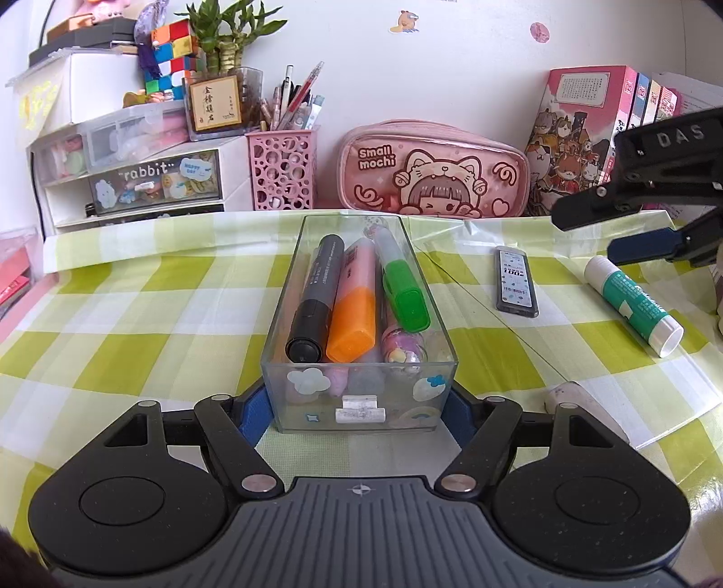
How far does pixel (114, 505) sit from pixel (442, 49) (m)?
approx. 0.49 meters
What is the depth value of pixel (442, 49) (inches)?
approx. 13 inches
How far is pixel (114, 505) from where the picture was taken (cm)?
approx. 4 centimeters
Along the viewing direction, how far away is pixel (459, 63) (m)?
approx. 0.34 meters
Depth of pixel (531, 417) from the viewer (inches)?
approx. 3 inches
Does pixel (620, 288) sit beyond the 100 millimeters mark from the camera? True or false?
true
